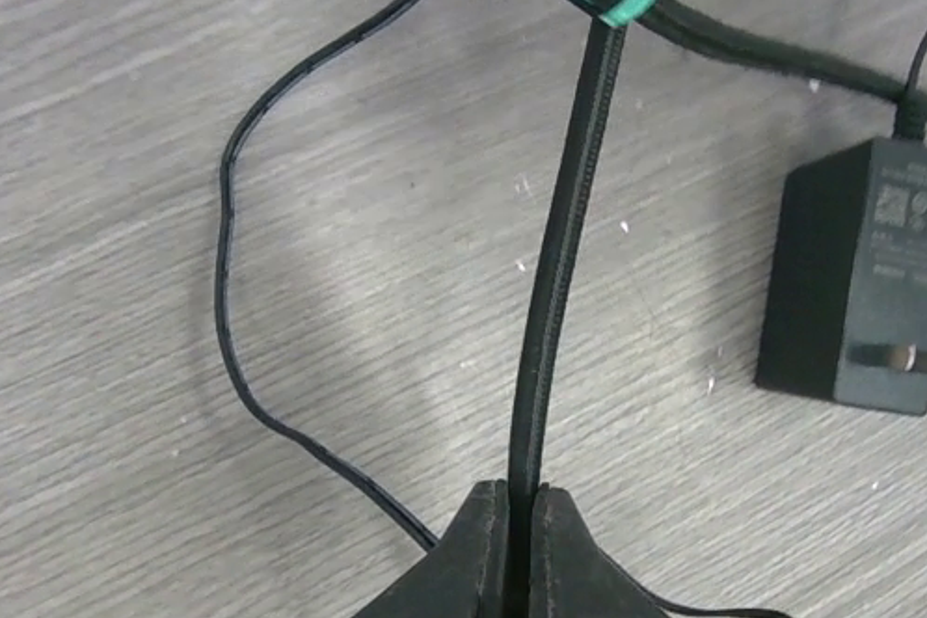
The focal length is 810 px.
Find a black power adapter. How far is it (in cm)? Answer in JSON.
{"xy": [872, 201], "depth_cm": 21.4}
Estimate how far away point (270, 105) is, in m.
0.211
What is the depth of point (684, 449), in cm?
25.2
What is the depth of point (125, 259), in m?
0.205
